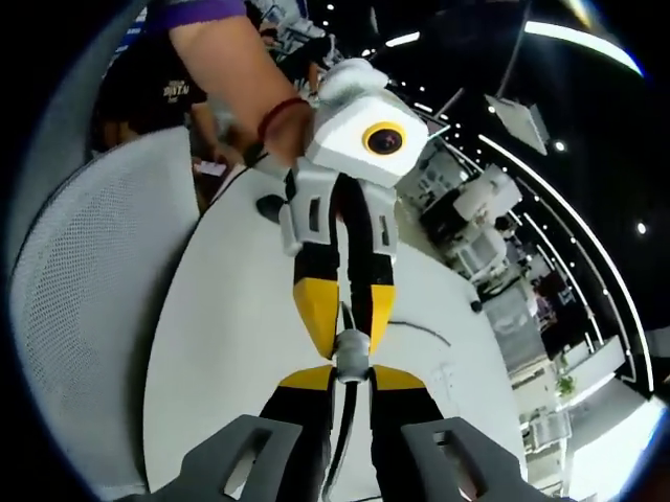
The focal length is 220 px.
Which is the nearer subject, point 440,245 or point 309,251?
point 309,251

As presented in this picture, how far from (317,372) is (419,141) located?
0.15m

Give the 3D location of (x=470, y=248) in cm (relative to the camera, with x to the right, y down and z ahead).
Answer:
(159.6, -15.4, 249.8)

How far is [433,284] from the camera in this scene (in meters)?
0.73

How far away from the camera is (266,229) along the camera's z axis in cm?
40.9

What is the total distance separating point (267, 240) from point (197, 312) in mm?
196

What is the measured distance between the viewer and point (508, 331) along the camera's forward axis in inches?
34.36

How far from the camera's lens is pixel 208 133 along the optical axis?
0.68 m

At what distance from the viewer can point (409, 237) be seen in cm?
301.9

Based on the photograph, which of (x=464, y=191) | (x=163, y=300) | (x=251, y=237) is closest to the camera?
(x=163, y=300)

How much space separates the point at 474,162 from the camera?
4.16m

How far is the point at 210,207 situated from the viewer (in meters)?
0.35

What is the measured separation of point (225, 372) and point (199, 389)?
4.2cm

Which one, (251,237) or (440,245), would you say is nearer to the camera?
(251,237)

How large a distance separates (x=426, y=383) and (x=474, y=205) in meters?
3.35

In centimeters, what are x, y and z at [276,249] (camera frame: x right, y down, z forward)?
(-12.5, -2.0, 39.5)

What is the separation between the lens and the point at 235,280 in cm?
30.2

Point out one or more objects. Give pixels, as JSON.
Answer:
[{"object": "small pale cable gland", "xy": [354, 355]}]
